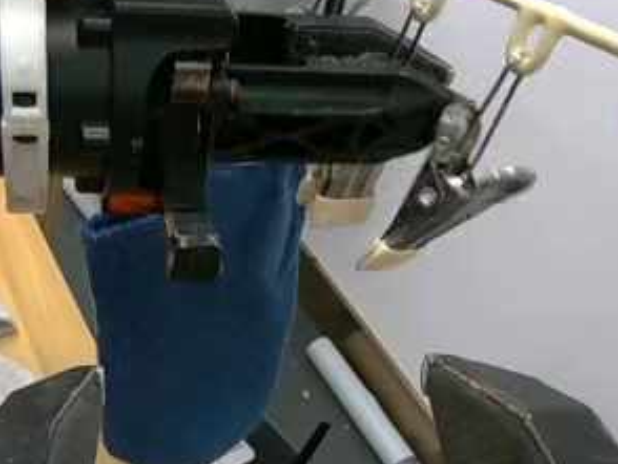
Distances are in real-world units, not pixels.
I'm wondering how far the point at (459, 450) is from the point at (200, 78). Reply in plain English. About 12.1 cm, straight-line.
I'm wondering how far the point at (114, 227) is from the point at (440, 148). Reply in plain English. About 9.4 cm, straight-line.
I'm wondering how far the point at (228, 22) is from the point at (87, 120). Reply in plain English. About 4.0 cm, straight-line.
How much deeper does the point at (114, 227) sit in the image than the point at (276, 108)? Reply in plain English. The gap is 3.9 cm.
